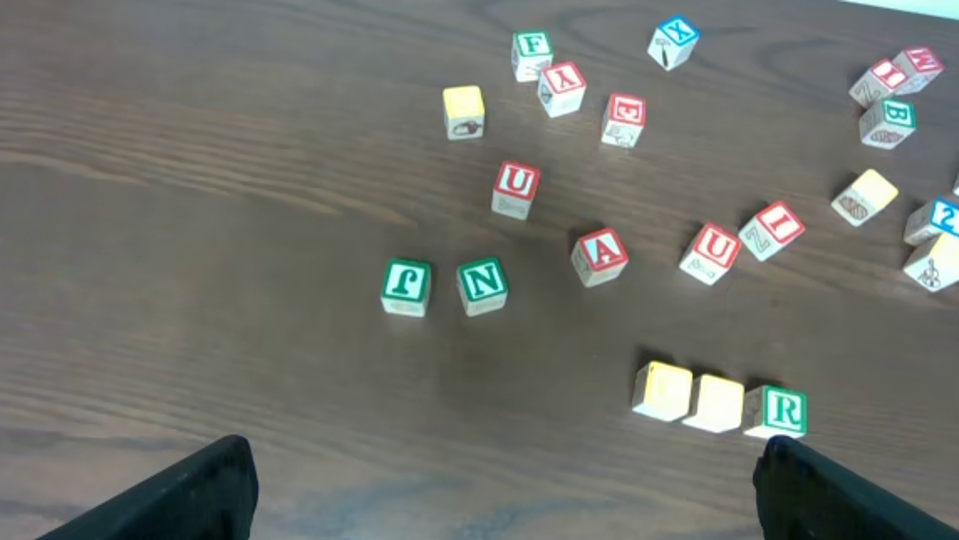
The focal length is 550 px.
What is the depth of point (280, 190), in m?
0.432
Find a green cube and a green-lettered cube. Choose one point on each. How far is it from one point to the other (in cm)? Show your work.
Green cube: pixel (775, 406), depth ~ 36.3 cm
Green-lettered cube: pixel (406, 284), depth ~ 37.7 cm
Gap across the image ~ 26.2 cm
Depth gap = 37.7 - 36.3 = 1.4 cm
Total distance = sqrt(gap across the image**2 + depth gap**2) = sqrt(26.2**2 + 1.4**2) = 26.2 cm
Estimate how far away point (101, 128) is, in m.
0.442
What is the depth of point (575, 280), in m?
0.421
